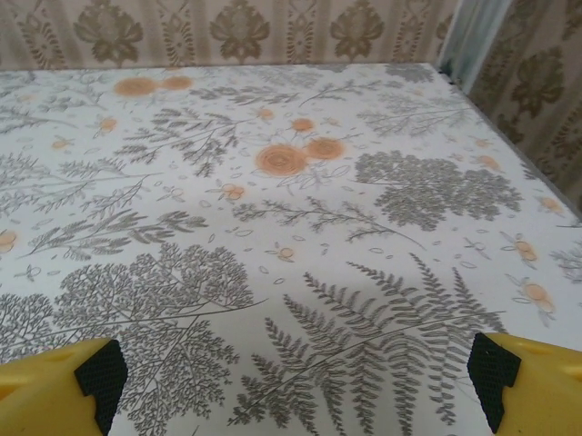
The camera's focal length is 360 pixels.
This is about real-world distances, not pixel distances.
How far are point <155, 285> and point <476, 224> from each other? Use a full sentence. The estimated distance from point <476, 224> to point <155, 285> is 22 cm.
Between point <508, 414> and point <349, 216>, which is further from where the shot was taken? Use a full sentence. Of point <349, 216> and point <508, 414>, the one with the larger depth is point <349, 216>.
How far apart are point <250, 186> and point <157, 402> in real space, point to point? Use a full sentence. The distance from point <250, 186> to point <157, 402> is 15 cm.
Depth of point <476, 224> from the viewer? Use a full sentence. Seen from the camera, point <476, 224> lies at a depth of 25 cm.
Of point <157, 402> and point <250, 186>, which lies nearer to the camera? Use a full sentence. Depth-wise, of point <157, 402> and point <250, 186>, the nearer is point <157, 402>.
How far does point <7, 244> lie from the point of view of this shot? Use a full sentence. Measured from the camera, point <7, 244> is 22 cm away.
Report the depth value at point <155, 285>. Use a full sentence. The camera sees point <155, 285> at a depth of 20 cm.
